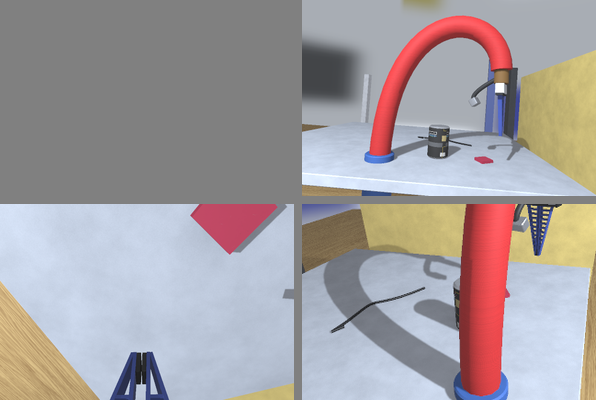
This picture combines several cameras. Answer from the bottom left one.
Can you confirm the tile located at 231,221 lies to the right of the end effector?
Yep.
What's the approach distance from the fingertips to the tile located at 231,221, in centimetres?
9.6 cm.
